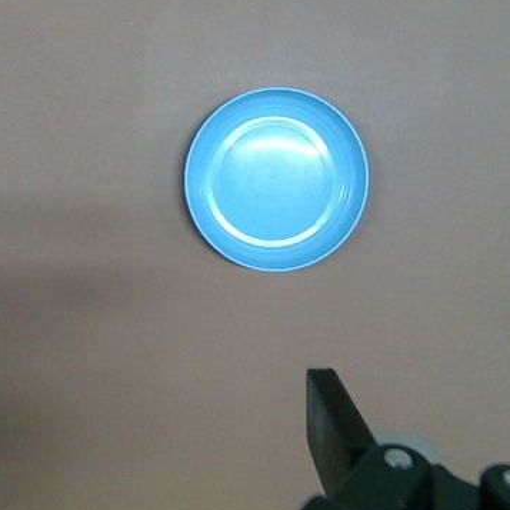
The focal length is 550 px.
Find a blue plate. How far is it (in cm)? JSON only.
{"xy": [279, 166], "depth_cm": 60.8}
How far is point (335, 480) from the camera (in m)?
0.119
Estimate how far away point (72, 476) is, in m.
0.632
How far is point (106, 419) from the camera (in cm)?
62.8
